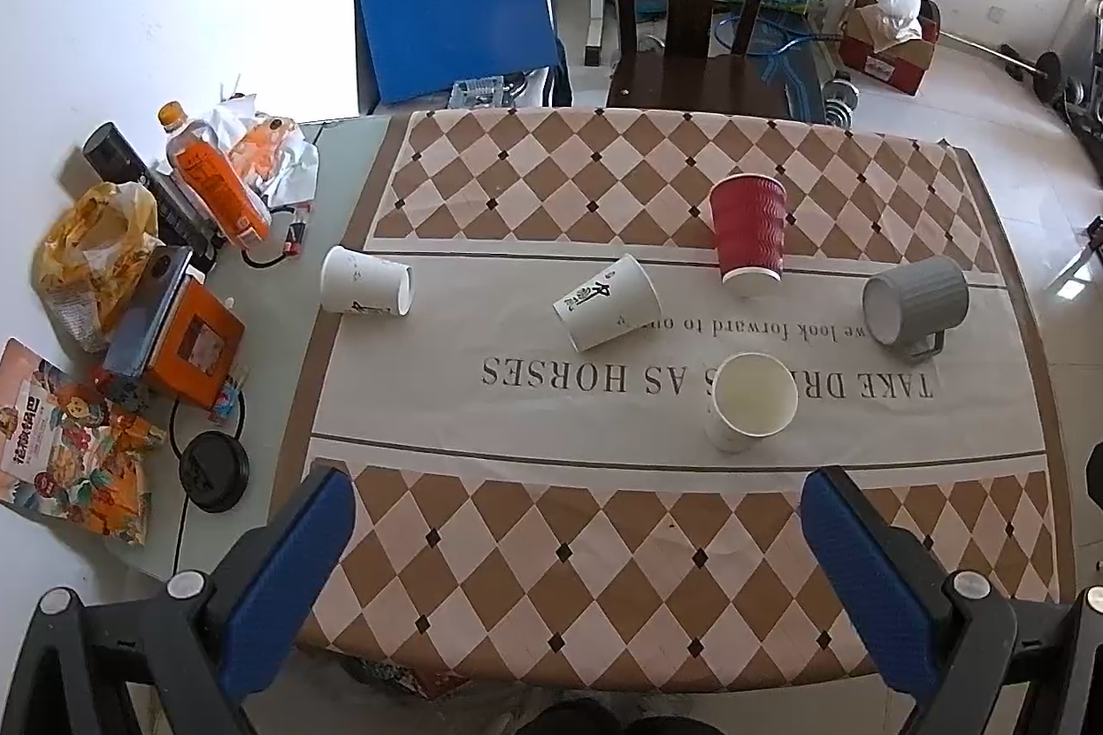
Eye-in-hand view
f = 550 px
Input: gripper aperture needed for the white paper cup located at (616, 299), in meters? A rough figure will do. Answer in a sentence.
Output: To grasp the white paper cup located at (616, 299), the gripper must open about 0.06 m.
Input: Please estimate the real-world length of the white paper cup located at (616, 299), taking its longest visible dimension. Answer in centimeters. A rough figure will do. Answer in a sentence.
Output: Along its longest axis, the white paper cup located at (616, 299) measures 9 cm.
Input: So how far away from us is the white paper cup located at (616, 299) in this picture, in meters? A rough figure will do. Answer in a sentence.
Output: From the lens, the white paper cup located at (616, 299) is about 0.51 m away.
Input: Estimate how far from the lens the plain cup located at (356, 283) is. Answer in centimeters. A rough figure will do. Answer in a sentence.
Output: Seen from the camera, the plain cup located at (356, 283) lies at a depth of 53 cm.
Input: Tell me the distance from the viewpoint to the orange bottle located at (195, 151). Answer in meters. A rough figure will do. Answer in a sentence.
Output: The range from the camera to the orange bottle located at (195, 151) is 0.48 m.
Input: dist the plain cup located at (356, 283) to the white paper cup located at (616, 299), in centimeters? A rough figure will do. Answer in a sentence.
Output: The vector from the plain cup located at (356, 283) to the white paper cup located at (616, 299) has a length of 27 cm.
